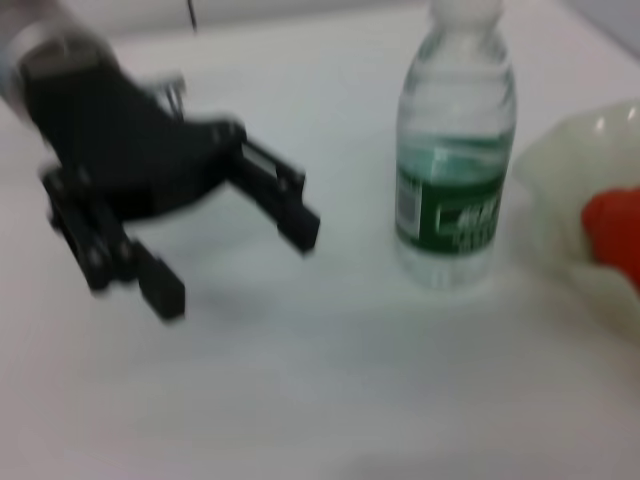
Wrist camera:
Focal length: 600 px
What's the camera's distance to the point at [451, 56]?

approximately 28.4 cm

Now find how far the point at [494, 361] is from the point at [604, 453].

approximately 6.6 cm

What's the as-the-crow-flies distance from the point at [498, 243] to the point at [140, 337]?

approximately 22.9 cm

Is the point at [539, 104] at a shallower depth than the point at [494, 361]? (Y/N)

N

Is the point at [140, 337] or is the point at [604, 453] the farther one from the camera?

the point at [140, 337]

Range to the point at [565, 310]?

approximately 34.8 cm

